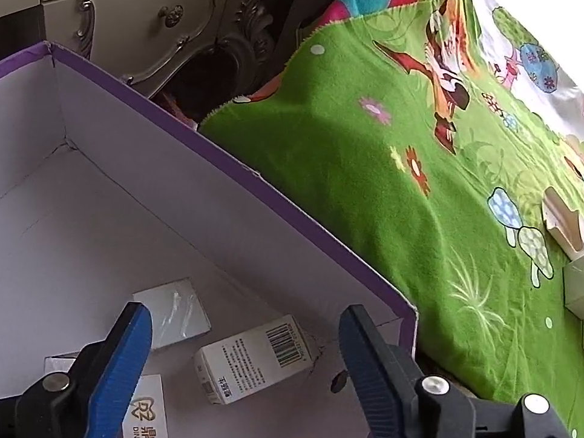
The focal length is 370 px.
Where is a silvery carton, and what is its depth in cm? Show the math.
Location: (171, 309)
Opposite edges: (162, 284), (182, 341)
Size in the image = sqrt((182 - 162)**2 + (341 - 284)**2) = 60 px
Real size ~ 3.9 cm
Distance = focal length * real size / size in the image = 370 * 3.9 / 60 = 24.1 cm
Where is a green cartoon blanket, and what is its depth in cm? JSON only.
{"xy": [371, 155], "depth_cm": 20.5}
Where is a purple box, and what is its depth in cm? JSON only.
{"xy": [189, 143], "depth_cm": 20.9}
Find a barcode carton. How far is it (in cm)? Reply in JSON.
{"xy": [256, 355], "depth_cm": 22.6}
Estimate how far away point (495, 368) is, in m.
0.182
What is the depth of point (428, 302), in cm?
19.0
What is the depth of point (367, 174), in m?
0.203
